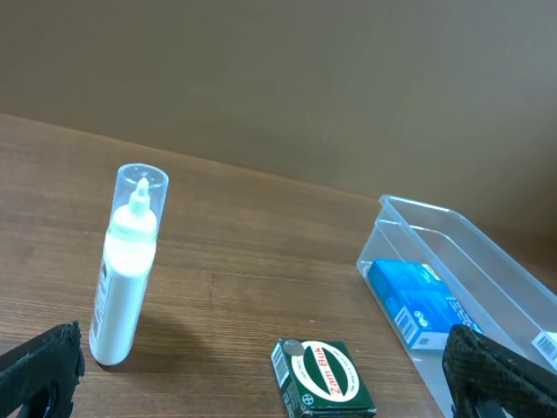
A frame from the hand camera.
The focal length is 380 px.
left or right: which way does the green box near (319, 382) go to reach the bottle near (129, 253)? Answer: left
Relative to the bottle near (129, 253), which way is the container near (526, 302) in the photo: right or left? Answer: right
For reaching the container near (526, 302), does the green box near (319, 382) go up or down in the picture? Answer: up
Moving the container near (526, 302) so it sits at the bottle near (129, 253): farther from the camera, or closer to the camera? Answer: closer
